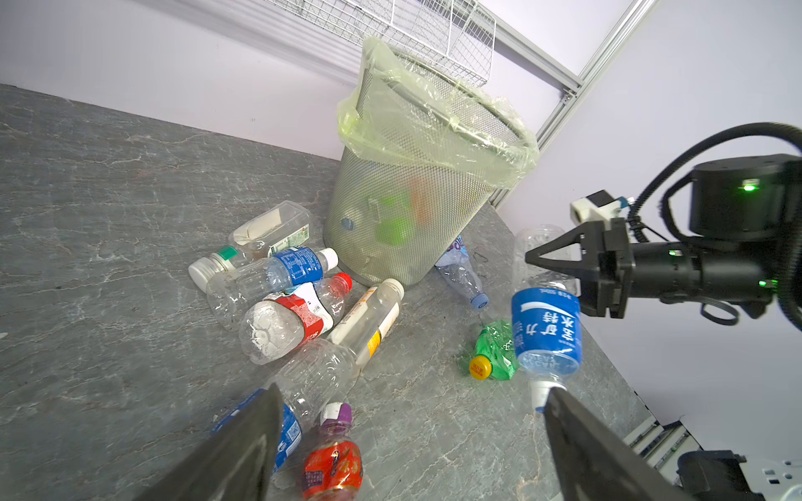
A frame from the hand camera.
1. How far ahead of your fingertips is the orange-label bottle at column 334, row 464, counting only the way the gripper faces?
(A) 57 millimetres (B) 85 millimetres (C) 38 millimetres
B
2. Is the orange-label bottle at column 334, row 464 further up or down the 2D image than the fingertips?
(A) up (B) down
B
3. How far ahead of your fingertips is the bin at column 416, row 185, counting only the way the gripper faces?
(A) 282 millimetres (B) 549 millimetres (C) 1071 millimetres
A
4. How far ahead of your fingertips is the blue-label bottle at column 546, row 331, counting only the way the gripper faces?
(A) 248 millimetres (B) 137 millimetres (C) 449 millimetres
B
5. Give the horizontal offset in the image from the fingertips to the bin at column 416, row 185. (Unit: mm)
Right 17 millimetres
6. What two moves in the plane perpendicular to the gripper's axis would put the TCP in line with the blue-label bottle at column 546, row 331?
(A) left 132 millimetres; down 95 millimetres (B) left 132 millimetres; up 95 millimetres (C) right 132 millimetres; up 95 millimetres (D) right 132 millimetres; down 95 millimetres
D
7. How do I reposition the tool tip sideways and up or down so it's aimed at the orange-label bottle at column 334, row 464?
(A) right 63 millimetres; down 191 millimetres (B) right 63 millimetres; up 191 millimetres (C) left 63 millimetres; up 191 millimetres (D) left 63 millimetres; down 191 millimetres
D
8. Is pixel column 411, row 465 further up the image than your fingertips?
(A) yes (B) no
B
